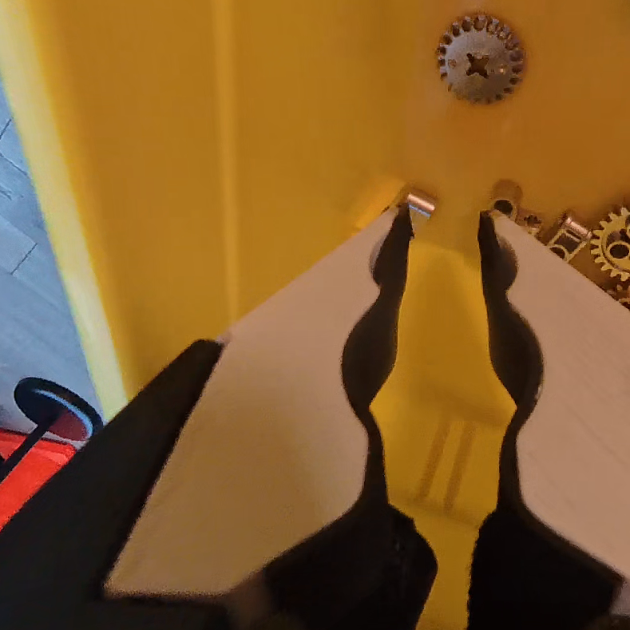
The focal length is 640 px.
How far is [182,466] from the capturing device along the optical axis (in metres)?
0.082

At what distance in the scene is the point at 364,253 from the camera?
116 millimetres

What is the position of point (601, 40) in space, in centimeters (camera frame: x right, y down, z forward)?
(6.1, -5.8, 12.3)

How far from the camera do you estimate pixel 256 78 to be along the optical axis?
91mm

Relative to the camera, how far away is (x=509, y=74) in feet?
0.438

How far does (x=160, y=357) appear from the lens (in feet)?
0.335

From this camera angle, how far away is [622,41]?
0.397ft

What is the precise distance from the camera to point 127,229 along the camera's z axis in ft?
0.269

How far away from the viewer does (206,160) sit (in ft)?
0.293

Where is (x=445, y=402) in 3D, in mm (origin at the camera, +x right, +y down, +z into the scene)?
(33, 21, 155)

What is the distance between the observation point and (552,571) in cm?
6.7

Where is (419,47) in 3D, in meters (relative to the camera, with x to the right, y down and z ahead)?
(0.025, -0.060, 0.140)
